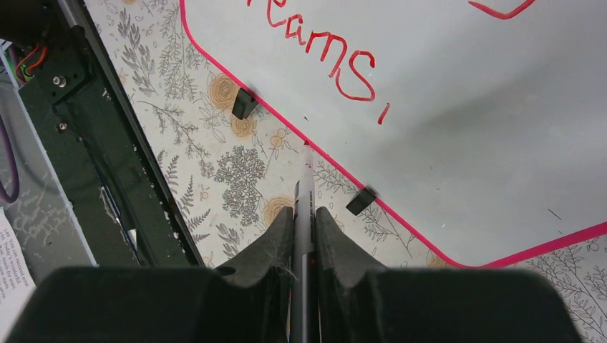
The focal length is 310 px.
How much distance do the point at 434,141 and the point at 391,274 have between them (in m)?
0.182

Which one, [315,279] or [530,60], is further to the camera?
[530,60]

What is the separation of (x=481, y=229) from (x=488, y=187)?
4.0 cm

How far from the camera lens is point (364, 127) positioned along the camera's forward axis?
9.07 inches

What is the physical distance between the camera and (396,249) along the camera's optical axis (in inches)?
11.61

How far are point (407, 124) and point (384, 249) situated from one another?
0.463 ft

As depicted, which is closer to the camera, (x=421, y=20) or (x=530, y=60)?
(x=530, y=60)

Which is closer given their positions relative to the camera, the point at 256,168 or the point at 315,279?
the point at 315,279

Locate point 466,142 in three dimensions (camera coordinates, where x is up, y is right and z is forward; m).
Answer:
(0.019, 0.095, 0.184)

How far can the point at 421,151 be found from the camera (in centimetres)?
20.9

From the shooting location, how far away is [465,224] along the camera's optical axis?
0.222 meters

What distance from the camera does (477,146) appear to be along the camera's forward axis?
0.591 ft

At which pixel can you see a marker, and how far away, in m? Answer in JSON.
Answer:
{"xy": [303, 196], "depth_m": 0.150}

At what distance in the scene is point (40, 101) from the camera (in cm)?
39.3

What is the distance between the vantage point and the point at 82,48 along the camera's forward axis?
0.375m

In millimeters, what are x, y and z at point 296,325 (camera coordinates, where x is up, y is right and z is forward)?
(-44, -3, 90)

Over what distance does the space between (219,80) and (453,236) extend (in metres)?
0.274

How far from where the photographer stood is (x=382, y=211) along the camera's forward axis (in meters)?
0.297
